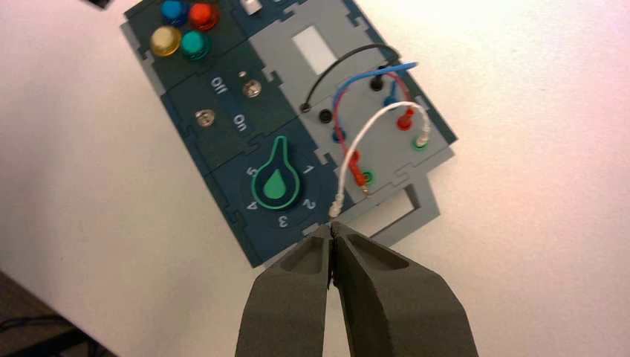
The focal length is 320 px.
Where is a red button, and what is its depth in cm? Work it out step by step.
Position in the image: (209, 20)
Opposite edges: (189, 16), (218, 18)
Apparent span = √((218 − 189)² + (18 − 16)²) = 29 px
Real span ≈ 2.8 cm
Distance from the camera = focal length × real span / apparent span = 320 × 2.8 / 29 = 30.9 cm
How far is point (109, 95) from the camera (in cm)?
42.5
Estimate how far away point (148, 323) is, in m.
0.376
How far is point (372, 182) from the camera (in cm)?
28.1
